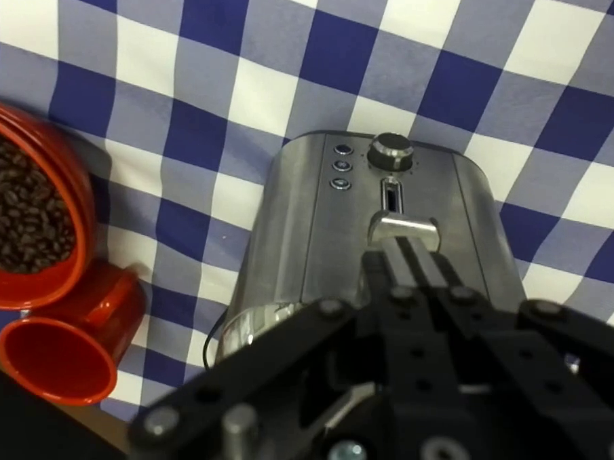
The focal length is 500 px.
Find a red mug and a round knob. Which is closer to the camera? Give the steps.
Red mug: pixel (61, 347), depth ≈ 40.1 cm
Round knob: pixel (390, 153), depth ≈ 27.2 cm
Compare the depths: 27.2 < 40.1
Closer to the camera: round knob
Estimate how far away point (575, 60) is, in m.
0.292
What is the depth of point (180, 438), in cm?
8.2
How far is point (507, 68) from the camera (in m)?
0.299
